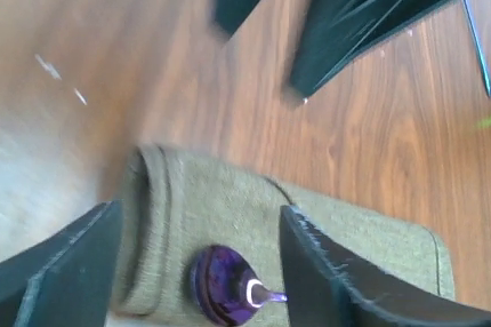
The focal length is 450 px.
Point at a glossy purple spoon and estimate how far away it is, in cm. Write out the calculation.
Location: (230, 292)
Endpoints: (206, 317), (251, 267)
Size in the image = sqrt((251 - 206)^2 + (317 - 267)^2) = 67 px
Real size ≈ 3.5 cm
Depth = focal length * real size / size in the image = 450 * 3.5 / 67 = 23.5 cm
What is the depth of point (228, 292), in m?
0.216
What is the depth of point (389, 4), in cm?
16.9
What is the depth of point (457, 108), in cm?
44.9
